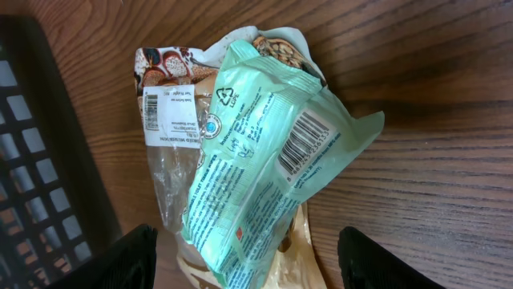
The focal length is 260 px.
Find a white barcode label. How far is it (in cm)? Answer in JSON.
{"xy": [313, 132], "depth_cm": 10.5}
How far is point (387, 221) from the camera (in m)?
0.14
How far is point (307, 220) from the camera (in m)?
0.17
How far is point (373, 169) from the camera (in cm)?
13.3
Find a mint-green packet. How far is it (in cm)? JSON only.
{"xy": [285, 137], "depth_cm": 11.3}
